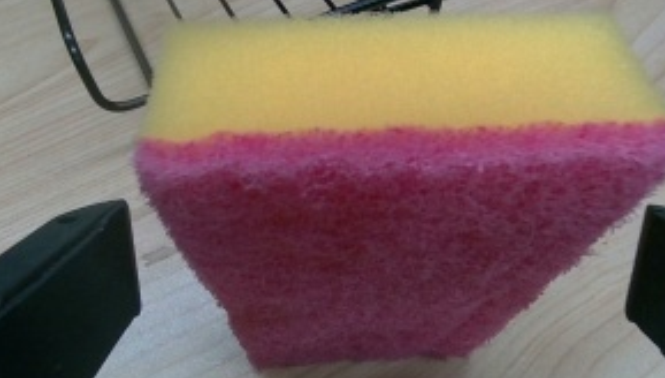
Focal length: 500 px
Question: i need the depth for the sponge @ 408,201
No need to be exact.
Answer: Somewhere near 7 cm.

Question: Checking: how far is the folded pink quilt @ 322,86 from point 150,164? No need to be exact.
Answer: This image doesn't seem to have a folded pink quilt in it.

Question: I want to know how far point 576,210 is from the camera. No need to be exact.
Answer: The camera is 7 cm from point 576,210.

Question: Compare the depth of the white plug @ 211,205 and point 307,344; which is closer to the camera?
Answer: The camera can't see the white plug from here.

